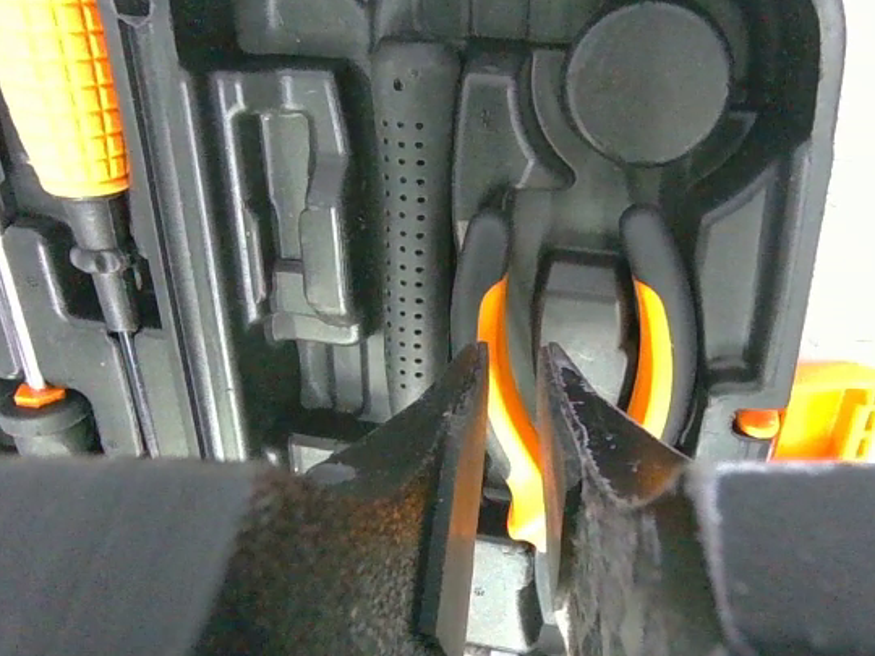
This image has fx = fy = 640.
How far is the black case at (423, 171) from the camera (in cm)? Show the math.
Actual size ≈ 15.4 cm
Edges: (133, 171), (828, 171)
Size in pixels = 828 - 133 = 695 px
Distance from the camera = focal length · actual size / size in pixels = 640 · 15.4 / 695 = 14.2 cm
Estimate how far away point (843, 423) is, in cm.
17.3
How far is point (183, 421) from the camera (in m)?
0.19
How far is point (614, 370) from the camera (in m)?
0.17
